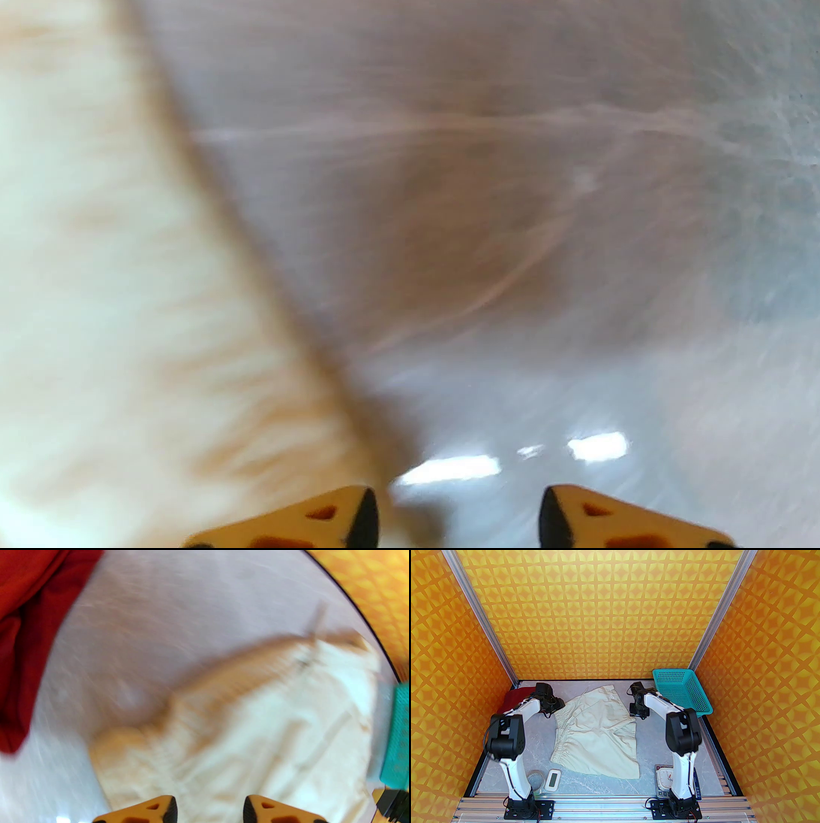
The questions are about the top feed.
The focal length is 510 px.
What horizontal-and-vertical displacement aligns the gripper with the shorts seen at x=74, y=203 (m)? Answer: Left 0.10 m, up 0.04 m
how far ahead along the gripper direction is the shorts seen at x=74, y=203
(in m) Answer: 0.04 m
